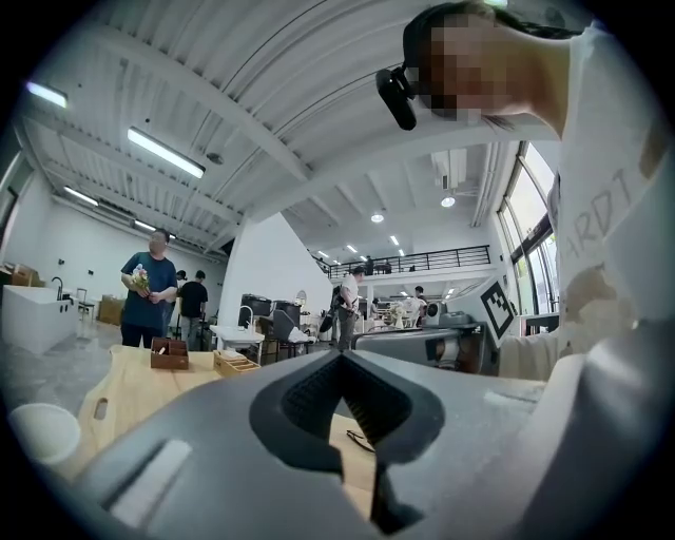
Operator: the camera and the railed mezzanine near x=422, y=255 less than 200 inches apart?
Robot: no
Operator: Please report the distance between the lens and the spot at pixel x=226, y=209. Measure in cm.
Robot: 260 centimetres
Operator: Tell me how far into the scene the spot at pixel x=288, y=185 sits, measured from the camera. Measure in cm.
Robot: 202 centimetres
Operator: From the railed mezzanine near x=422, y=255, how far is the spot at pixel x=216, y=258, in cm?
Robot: 786 centimetres
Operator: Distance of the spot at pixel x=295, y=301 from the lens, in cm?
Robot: 439 centimetres
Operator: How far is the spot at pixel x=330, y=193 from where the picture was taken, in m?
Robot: 6.51 metres
